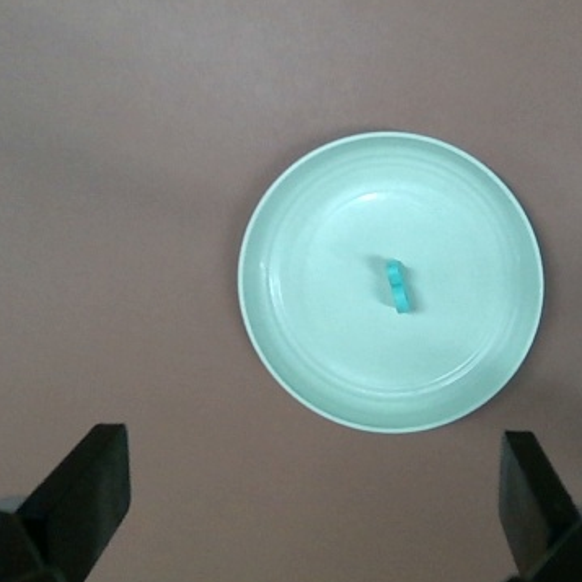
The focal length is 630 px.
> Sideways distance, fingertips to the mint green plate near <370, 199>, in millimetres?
Right 20 millimetres
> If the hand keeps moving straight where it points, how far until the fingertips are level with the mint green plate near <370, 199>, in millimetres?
274 millimetres
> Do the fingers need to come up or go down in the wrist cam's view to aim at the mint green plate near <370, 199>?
Up
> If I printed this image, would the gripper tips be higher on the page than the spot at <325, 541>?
Yes
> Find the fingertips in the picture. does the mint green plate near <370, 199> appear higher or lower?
Higher
